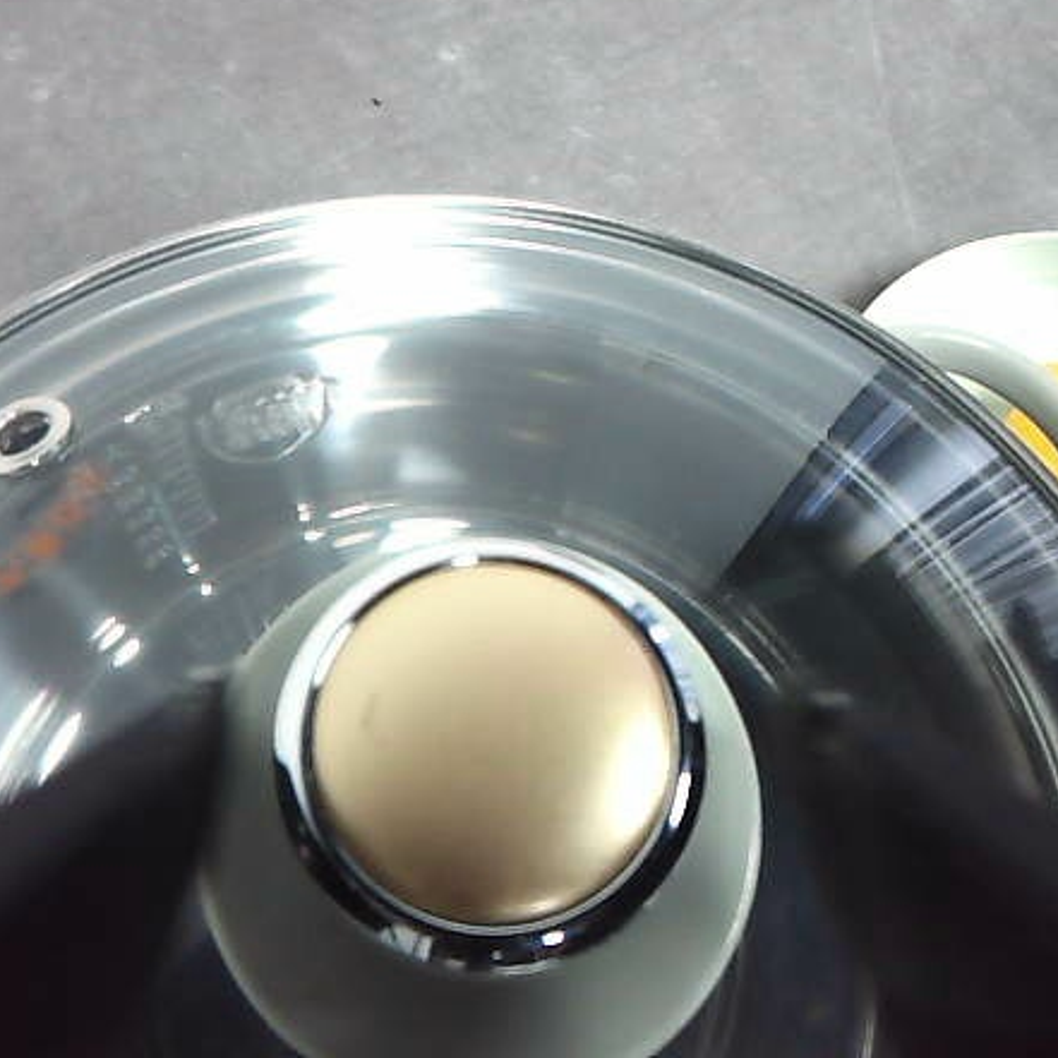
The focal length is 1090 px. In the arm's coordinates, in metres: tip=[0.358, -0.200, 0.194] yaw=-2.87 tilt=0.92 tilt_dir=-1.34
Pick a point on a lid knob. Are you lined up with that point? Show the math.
Lid knob: pixel (495, 752)
Where the gripper would land if it went straight down: (506, 703)
Error right in the picture: about -0.002 m
Error up in the picture: about -0.010 m
Picture right, in the arm's axes = (cos(yaw), sin(yaw)) = (cos(-2.87), sin(-2.87)) = (-0.963, -0.268)
Picture up, in the arm's axes = (-sin(yaw), cos(yaw)) = (0.268, -0.963)
Move = error right * picture right + error up * picture up = -0.002 * (-0.963, -0.268) + (-0.010) * (0.268, -0.963) = (-0.001, 0.010) m
Target = tip + move = (0.358, -0.200) + (-0.001, 0.010) = (0.357, -0.190) m
Distance to move = sqrt((-0.001)^2 + 0.010^2) = 0.010 m
Lined up (within 0.02 m)? 0.010 < 0.02, so yes
